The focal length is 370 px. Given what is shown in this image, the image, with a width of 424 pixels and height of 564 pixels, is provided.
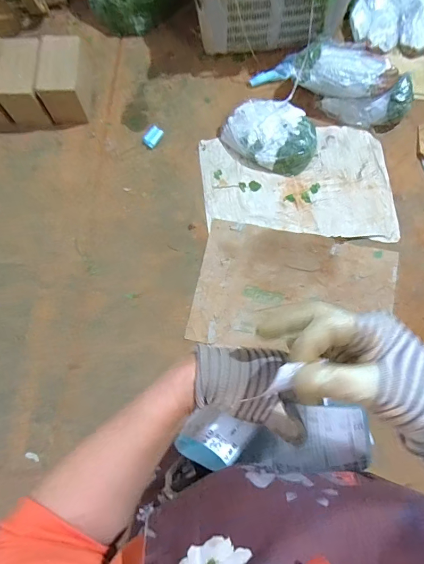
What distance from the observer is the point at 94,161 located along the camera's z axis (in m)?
1.56

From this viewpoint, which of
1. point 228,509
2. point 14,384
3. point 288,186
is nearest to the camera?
point 228,509

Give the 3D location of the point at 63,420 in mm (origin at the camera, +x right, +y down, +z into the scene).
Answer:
(-522, 490, 1266)

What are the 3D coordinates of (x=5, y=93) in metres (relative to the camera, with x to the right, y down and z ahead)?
(-0.761, -0.693, 1.429)

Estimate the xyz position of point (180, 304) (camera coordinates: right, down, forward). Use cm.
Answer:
(-11.7, 8.6, 137.8)

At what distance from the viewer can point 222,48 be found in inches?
63.78

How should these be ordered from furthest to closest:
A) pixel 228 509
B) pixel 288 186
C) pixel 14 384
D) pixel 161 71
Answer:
1. pixel 161 71
2. pixel 288 186
3. pixel 14 384
4. pixel 228 509

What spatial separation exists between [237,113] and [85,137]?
63.7 cm

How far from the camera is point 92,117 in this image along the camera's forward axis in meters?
1.60

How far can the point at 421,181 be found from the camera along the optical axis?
4.705 ft

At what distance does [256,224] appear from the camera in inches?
57.05

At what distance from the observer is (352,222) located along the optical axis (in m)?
1.42

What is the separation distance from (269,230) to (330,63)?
641mm

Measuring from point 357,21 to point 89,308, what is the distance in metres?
1.58

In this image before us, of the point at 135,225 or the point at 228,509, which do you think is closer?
the point at 228,509

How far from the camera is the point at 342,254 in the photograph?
139.4 cm

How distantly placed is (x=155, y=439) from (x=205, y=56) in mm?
1741

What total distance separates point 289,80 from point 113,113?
0.72 meters

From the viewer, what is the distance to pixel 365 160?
58.30 inches

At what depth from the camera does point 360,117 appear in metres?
1.49

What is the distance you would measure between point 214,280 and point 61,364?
635 mm

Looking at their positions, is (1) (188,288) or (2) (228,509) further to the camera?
(1) (188,288)

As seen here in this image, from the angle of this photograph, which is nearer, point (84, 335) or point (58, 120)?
point (84, 335)
